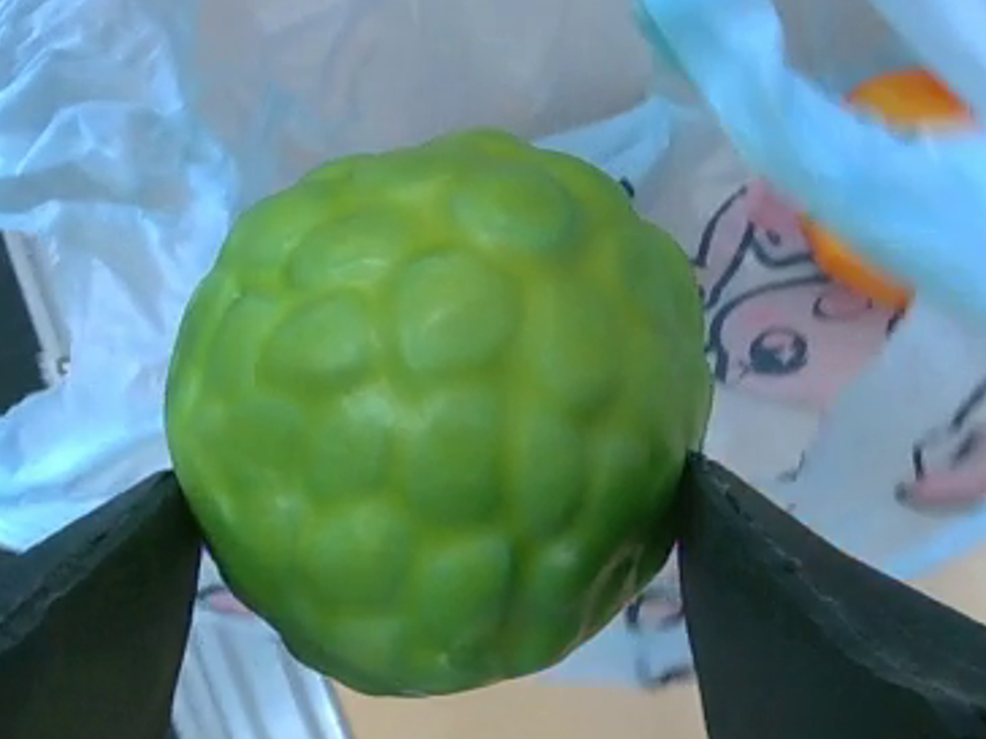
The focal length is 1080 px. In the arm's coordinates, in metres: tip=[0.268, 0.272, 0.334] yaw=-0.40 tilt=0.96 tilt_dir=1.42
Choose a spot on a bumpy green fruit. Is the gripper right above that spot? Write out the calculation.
Bumpy green fruit: at (440, 407)
Going straight down, the gripper lands at: (439, 487)
Offset right in the picture: about 0.011 m
Offset up in the picture: about 0.011 m
Picture right, in the arm's axes = (cos(yaw), sin(yaw)) = (cos(-0.40), sin(-0.40)) = (0.921, -0.389)
Picture up, in the arm's axes = (-sin(yaw), cos(yaw)) = (0.389, 0.921)
Move = offset right * picture right + offset up * picture up = 0.011 * (0.921, -0.389) + 0.011 * (0.389, 0.921) = (0.014, 0.006) m
Target = tip + move = (0.268, 0.272) + (0.014, 0.006) = (0.282, 0.278) m
Distance to move = sqrt(0.014^2 + 0.006^2) = 0.015 m
Lined up (within 0.02 m)? 0.015 < 0.02, so yes
